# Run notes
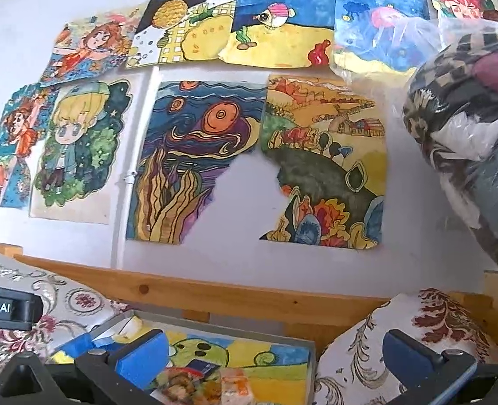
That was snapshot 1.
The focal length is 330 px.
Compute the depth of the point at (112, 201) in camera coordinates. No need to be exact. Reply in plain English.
Measured from the camera, the point at (112, 201) is 28 inches away.
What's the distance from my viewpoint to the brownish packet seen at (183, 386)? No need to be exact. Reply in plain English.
Measured from the camera, the brownish packet seen at (183, 386) is 14 inches away.
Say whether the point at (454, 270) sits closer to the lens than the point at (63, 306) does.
No
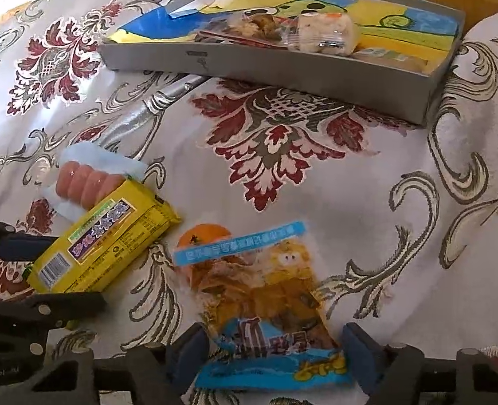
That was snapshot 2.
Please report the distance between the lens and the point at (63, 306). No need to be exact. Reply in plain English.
Looking through the camera, the point at (63, 306) is about 6 inches away.
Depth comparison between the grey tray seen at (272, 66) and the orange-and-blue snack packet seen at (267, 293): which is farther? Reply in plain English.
Depth comparison of the grey tray seen at (272, 66) and the orange-and-blue snack packet seen at (267, 293): the farther is the grey tray.
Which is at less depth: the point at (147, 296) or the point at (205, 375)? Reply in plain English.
Between the point at (205, 375) and the point at (147, 296), the nearer to the camera turns out to be the point at (205, 375).
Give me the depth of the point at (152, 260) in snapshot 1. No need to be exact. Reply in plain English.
Relative to the camera, the point at (152, 260) in snapshot 1 sits at a depth of 27 inches.
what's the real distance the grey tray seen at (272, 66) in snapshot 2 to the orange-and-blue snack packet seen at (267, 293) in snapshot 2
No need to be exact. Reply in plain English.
The vector from the grey tray seen at (272, 66) in snapshot 2 to the orange-and-blue snack packet seen at (267, 293) in snapshot 2 has a length of 6 inches.
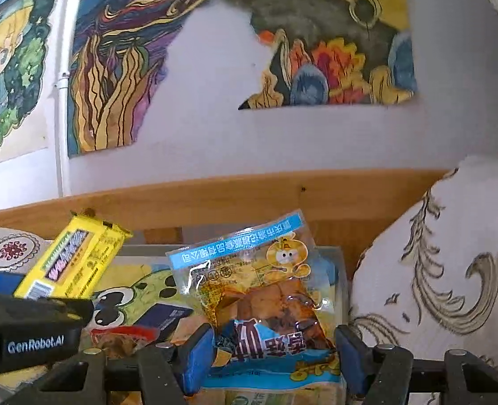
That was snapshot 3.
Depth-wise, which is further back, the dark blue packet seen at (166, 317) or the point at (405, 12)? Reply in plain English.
Given the dark blue packet seen at (166, 317) and the point at (405, 12), the farther one from the lens is the point at (405, 12).
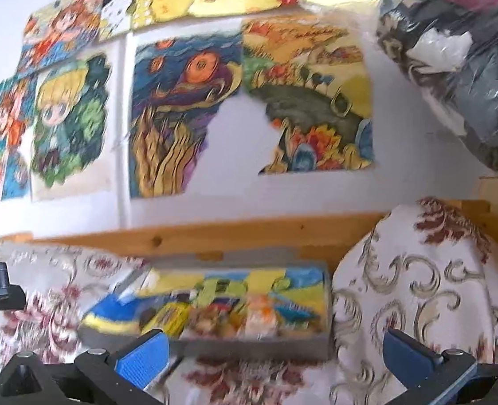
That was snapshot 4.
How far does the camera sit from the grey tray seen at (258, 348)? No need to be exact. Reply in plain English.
Seen from the camera, the grey tray seen at (258, 348) lies at a depth of 14 inches.
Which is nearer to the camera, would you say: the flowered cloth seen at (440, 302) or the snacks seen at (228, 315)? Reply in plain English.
Between the flowered cloth seen at (440, 302) and the snacks seen at (228, 315), the one more in the foreground is the flowered cloth.
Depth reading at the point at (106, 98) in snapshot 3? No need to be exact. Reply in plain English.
In camera coordinates, the point at (106, 98) in snapshot 3 has a depth of 19 inches.
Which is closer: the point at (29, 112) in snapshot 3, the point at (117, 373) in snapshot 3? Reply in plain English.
Measured from the camera, the closer of the point at (29, 112) in snapshot 3 and the point at (117, 373) in snapshot 3 is the point at (117, 373) in snapshot 3.
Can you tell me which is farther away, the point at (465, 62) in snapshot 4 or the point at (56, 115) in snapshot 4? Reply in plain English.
Checking the point at (465, 62) in snapshot 4 against the point at (56, 115) in snapshot 4, the farther from the camera turns out to be the point at (56, 115) in snapshot 4.
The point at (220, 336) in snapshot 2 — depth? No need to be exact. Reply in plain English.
The depth at the point at (220, 336) in snapshot 2 is 6 inches.
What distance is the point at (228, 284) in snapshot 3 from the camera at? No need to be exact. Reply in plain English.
Relative to the camera, the point at (228, 284) in snapshot 3 sits at a depth of 6 inches.
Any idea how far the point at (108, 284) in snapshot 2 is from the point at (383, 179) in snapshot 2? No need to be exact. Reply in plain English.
From the point at (108, 284) in snapshot 2 to the point at (383, 179) in snapshot 2 it is 7 inches.
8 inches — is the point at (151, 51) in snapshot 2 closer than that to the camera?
No
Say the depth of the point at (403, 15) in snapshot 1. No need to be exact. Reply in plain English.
The point at (403, 15) in snapshot 1 has a depth from the camera of 28 inches.
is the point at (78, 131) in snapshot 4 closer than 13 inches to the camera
No
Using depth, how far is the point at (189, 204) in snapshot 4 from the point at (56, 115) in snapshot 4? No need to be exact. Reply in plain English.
The straight-line distance between the point at (189, 204) in snapshot 4 and the point at (56, 115) in snapshot 4 is 18 inches.
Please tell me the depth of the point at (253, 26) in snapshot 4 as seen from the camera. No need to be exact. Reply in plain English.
From the lens, the point at (253, 26) in snapshot 4 is about 27 inches away.
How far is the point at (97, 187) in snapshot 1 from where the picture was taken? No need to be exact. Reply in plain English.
As far as I can tell, the point at (97, 187) in snapshot 1 is 28 inches from the camera.
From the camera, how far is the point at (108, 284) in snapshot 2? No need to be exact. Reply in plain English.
The depth of the point at (108, 284) in snapshot 2 is 7 inches.
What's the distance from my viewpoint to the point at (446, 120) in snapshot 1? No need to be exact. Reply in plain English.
The depth at the point at (446, 120) in snapshot 1 is 16 inches.
